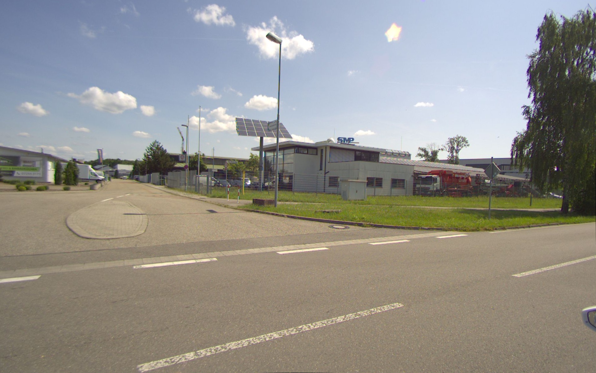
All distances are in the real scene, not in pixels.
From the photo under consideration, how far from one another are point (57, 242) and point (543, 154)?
29096mm

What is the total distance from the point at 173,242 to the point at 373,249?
16.8 ft

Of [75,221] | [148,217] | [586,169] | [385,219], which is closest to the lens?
[75,221]

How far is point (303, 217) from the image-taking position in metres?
12.7

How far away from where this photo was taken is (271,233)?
9432 millimetres

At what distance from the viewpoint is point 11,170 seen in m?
44.8

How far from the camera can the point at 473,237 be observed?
9.90 metres

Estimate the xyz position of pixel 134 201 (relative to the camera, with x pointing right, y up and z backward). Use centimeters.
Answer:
(-877, -66, -1621)

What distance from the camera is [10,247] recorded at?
6631 millimetres

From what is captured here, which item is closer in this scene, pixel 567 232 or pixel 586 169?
pixel 567 232

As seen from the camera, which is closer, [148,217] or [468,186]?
[148,217]

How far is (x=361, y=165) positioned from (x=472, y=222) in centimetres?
2624

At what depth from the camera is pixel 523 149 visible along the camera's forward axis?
2427 centimetres

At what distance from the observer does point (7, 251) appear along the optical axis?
20.8 feet

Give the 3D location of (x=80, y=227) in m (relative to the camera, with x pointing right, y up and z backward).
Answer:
(-6.36, -1.06, -8.84)

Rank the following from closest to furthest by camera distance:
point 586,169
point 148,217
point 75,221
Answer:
point 75,221 < point 148,217 < point 586,169

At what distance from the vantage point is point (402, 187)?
42734 millimetres

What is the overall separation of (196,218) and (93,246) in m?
4.46

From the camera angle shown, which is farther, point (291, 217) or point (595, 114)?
point (595, 114)

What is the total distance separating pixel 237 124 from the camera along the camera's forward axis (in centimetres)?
3600

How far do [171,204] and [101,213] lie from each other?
4.42 metres

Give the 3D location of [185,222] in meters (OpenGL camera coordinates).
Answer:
(-3.94, -1.11, -10.50)

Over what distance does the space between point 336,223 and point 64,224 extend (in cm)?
885
